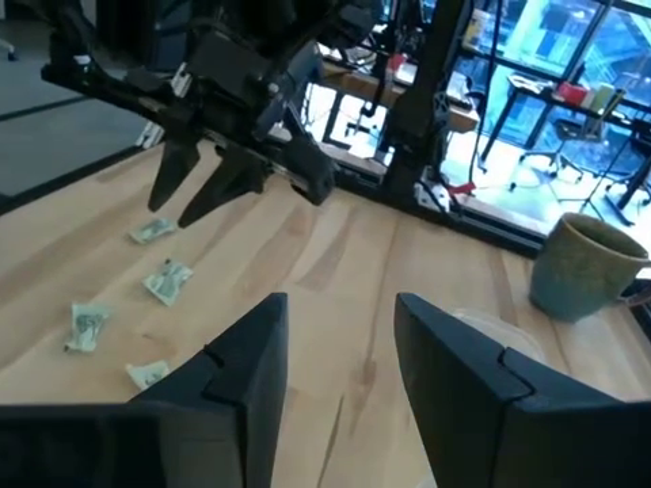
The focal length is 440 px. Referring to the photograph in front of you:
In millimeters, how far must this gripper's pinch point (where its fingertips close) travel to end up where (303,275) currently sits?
370

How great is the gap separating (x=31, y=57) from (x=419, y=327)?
4282 mm

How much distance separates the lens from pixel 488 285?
58.0 centimetres

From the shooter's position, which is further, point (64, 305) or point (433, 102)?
point (433, 102)

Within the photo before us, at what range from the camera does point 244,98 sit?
1.027ft

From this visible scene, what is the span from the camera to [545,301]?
55.1 centimetres

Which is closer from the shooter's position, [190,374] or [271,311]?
[190,374]

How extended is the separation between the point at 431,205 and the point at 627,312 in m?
0.305

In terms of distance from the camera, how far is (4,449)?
3.4 centimetres

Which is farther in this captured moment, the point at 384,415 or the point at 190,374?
the point at 384,415

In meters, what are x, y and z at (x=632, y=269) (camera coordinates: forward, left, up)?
(0.492, -0.335, -0.027)

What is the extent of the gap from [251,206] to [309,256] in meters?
0.118

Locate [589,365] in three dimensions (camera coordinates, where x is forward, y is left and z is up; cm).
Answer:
(49.2, -28.8, -13.2)

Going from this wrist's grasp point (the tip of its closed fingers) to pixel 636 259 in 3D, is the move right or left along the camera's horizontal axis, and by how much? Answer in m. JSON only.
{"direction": "right", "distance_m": 0.331}

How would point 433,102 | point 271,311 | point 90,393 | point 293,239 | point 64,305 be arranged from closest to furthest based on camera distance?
point 271,311 → point 90,393 → point 64,305 → point 293,239 → point 433,102

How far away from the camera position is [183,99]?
351 millimetres

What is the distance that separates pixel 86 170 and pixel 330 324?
1.182ft

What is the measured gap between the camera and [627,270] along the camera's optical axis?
0.492 m

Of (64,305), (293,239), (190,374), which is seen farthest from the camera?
(293,239)

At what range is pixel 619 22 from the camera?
3.693 m

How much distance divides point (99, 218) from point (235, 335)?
1.437 feet

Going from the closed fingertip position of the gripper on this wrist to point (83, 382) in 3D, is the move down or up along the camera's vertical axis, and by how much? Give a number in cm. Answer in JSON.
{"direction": "down", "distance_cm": 7.7}

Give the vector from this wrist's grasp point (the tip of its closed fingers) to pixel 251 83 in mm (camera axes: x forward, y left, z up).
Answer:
(195, 58, 129)

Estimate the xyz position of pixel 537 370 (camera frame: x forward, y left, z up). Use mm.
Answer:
(71, -33, -20)

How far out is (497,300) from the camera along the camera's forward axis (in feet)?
1.809

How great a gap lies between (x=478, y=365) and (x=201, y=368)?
4.4 centimetres

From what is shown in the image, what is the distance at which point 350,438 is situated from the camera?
0.323 m
